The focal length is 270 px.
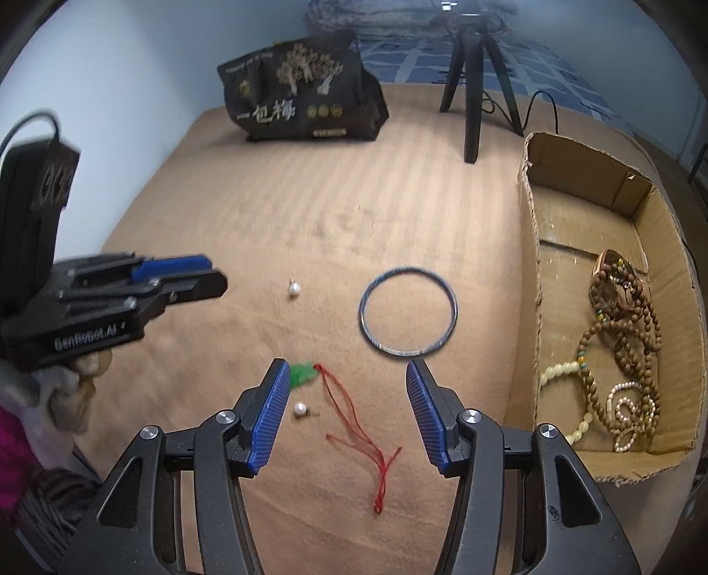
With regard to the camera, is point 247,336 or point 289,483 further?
point 247,336

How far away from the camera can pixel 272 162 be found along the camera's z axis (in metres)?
0.323

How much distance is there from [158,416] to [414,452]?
0.756 ft

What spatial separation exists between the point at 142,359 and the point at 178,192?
27.7cm

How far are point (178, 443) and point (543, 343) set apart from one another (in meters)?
0.208

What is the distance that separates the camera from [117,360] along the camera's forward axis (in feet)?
0.786

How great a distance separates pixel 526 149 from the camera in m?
0.159

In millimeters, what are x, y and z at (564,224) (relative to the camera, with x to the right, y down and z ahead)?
(196, -63, 183)

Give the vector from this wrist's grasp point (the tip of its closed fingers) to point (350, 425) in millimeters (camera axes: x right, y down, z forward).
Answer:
(0, 50, 35)

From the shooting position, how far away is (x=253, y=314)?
8.66 inches

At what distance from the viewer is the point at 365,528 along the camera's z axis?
0.423 ft

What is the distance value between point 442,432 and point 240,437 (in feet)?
0.202

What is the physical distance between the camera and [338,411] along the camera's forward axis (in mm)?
170

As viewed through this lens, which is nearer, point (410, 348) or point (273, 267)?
point (410, 348)

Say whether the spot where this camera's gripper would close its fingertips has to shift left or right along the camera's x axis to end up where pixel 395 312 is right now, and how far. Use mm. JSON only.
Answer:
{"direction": "right", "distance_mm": 33}

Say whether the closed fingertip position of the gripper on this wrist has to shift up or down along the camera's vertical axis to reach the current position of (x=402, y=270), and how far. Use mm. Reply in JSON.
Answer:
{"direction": "up", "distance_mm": 55}

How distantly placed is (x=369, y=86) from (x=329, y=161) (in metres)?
0.107

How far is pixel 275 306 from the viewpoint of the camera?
0.219m

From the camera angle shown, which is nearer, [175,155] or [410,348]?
[410,348]

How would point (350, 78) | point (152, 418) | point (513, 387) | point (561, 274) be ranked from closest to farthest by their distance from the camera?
point (513, 387) → point (561, 274) → point (152, 418) → point (350, 78)

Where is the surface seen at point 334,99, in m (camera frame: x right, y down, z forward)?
(-0.016, -0.231, 0.263)

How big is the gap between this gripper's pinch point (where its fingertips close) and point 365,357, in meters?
0.056

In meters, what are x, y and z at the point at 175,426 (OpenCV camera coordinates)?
(-0.157, 0.120, 0.189)

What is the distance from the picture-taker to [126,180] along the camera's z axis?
389mm

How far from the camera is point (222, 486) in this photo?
0.157 ft

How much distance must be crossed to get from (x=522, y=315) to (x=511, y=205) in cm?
11.7

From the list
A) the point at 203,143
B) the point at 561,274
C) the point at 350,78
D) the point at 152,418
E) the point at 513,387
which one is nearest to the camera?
the point at 513,387
